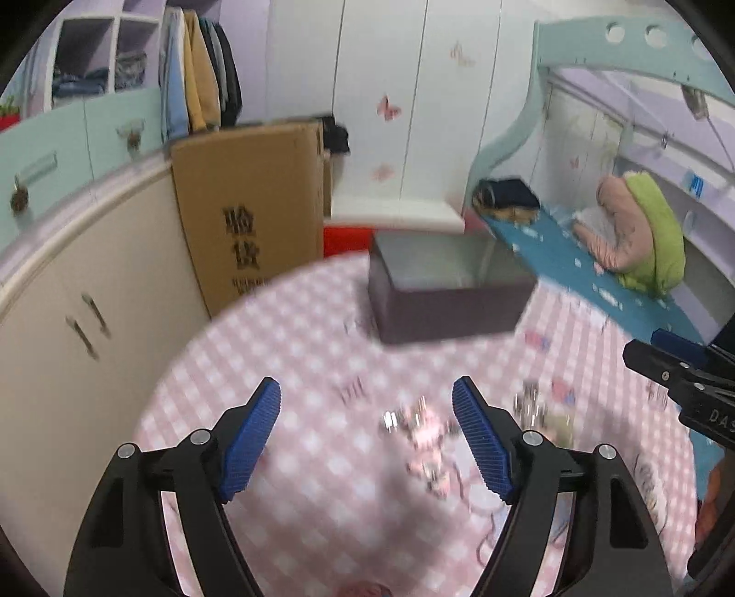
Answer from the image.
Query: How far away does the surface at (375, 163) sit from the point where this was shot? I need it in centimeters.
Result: 136.2
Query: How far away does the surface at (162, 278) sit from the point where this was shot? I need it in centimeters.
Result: 69.9
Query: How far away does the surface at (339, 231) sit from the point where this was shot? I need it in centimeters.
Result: 121.1
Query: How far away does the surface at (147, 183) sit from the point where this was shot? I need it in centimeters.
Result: 55.1
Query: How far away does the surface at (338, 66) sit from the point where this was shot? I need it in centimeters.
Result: 99.4
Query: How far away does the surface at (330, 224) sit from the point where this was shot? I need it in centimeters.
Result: 122.2
